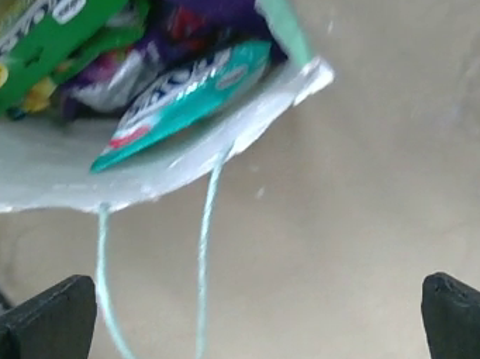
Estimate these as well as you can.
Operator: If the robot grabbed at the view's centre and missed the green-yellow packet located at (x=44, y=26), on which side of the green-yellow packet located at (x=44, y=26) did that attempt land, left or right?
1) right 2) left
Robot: 1) right
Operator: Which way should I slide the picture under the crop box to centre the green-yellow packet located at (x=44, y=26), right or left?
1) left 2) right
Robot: 2) right
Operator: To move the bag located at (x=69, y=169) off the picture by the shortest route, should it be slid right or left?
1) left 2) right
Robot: 1) left
